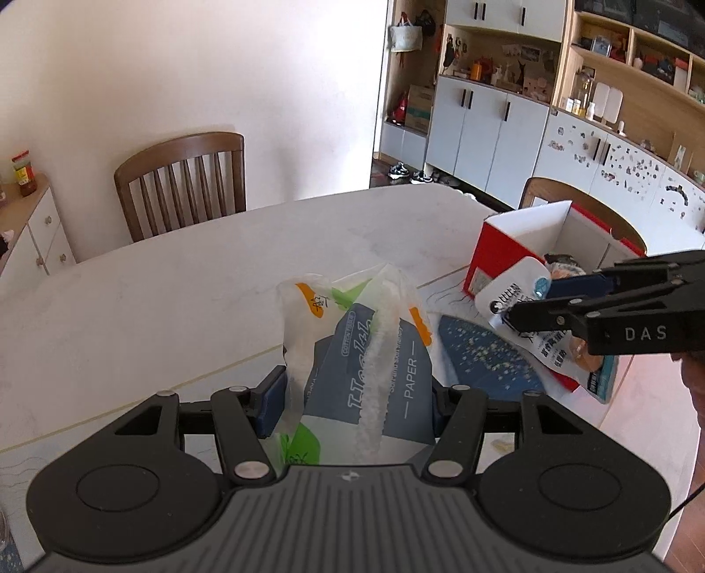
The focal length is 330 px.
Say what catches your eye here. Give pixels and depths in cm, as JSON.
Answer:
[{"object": "dark blue speckled mat", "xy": [480, 357], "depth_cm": 34.4}, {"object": "white table", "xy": [176, 287], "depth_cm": 39.2}]

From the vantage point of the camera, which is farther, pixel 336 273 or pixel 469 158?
pixel 469 158

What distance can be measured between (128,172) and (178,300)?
675 mm

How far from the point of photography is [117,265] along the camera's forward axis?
0.414 meters

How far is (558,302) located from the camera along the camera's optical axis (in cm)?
15.3

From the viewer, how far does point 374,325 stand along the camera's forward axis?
0.388 feet

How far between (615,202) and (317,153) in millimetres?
1710

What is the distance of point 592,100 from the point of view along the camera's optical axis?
1.454 metres

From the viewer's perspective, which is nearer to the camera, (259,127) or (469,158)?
(259,127)

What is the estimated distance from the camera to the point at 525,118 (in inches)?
68.54

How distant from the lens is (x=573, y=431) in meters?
0.067

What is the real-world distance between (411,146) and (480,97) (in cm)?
87.6

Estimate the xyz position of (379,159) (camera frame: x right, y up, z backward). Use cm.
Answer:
(30.3, 132.3, -308.0)

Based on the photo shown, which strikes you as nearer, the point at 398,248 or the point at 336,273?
the point at 336,273

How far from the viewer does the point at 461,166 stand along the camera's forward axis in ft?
7.770

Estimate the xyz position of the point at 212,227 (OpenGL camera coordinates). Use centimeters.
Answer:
(-22.3, 10.8, -50.4)

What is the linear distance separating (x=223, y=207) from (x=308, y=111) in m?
0.476

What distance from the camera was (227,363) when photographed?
1.028 ft
